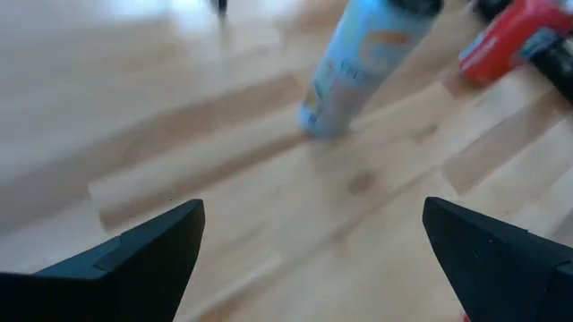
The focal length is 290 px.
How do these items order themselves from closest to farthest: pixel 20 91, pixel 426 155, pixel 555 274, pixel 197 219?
pixel 555 274 → pixel 197 219 → pixel 20 91 → pixel 426 155

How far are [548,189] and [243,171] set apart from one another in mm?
384

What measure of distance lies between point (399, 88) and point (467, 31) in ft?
0.699

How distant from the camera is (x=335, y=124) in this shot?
0.931 feet

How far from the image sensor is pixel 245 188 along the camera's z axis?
266 mm

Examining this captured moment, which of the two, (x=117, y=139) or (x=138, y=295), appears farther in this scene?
(x=117, y=139)

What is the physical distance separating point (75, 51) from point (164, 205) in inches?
7.13

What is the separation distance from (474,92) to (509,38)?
0.082 m

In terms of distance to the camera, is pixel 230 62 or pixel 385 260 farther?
pixel 230 62

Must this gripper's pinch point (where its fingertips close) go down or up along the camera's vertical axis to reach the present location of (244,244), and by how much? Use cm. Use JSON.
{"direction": "down", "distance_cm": 5.0}

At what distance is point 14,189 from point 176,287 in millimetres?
220

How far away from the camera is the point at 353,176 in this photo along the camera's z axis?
0.300 meters

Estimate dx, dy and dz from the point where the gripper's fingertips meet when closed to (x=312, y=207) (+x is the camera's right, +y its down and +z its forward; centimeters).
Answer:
(1.3, 2.2, 16.5)

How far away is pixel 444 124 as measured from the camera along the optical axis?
0.365 metres

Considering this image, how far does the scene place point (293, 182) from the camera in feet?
0.919

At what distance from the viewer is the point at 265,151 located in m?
0.286

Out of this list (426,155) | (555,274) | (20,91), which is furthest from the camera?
(426,155)

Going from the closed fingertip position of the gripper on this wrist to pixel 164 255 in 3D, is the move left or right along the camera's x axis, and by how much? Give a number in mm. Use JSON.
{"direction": "left", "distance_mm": 44}

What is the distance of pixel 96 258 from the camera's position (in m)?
0.064

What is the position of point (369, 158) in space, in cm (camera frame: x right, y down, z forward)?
(8.8, -0.5, 31.4)

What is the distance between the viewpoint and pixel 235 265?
23.7 centimetres

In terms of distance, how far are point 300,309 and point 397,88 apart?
0.285m

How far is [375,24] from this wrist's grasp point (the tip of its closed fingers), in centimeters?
13.8

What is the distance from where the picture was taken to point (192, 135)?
10.76 inches

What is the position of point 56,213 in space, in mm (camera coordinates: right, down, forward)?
(-177, 38, 219)

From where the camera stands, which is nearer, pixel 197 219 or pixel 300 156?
pixel 197 219

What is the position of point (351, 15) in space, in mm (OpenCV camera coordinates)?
(43, -100, 195)
